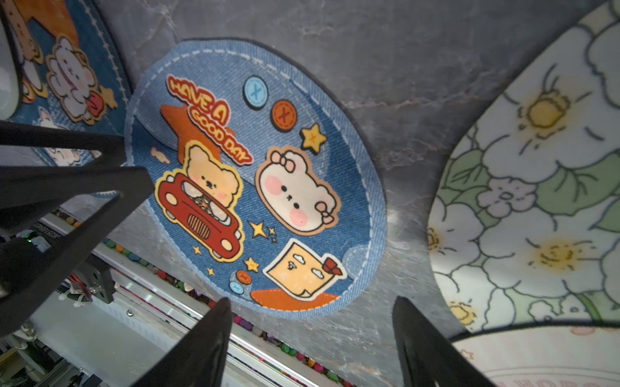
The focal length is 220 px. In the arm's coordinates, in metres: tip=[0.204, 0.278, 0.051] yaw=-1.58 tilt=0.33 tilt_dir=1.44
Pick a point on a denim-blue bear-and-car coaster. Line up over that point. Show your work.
Denim-blue bear-and-car coaster: at (261, 174)
Where the gripper would land: (332, 253)
Error right in the picture ≈ -0.043 m
Error up in the picture ≈ 0.042 m
Picture right, in the arm's axes = (cos(yaw), sin(yaw)) = (cos(-1.58), sin(-1.58)) = (-0.009, -1.000)
Picture up, in the arm's axes = (-sin(yaw), cos(yaw)) = (1.000, -0.009)
Move = error right · picture right + error up · picture up = -0.043 · (-0.009, -1.000) + 0.042 · (1.000, -0.009) = (0.042, 0.043) m
New position = tip + move = (0.204, 0.278) + (0.042, 0.043) = (0.246, 0.321) m
Distance to move = √(0.042² + 0.043²) = 0.060 m
Already lined up (within 0.02 m)? 0.060 ≥ 0.02, so no
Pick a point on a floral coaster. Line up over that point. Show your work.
Floral coaster: at (536, 201)
Where the gripper would land: (332, 253)
Error right in the picture ≈ 0.082 m
Error up in the picture ≈ 0.046 m
Picture right, in the arm's axes = (cos(yaw), sin(yaw)) = (cos(-1.58), sin(-1.58)) = (-0.009, -1.000)
Picture up, in the arm's axes = (-sin(yaw), cos(yaw)) = (1.000, -0.009)
Move = error right · picture right + error up · picture up = 0.082 · (-0.009, -1.000) + 0.046 · (1.000, -0.009) = (0.045, -0.082) m
New position = tip + move = (0.204, 0.278) + (0.045, -0.082) = (0.249, 0.196) m
Distance to move = √(0.045² + (-0.082)²) = 0.094 m
Already lined up (within 0.02 m)? 0.094 ≥ 0.02, so no
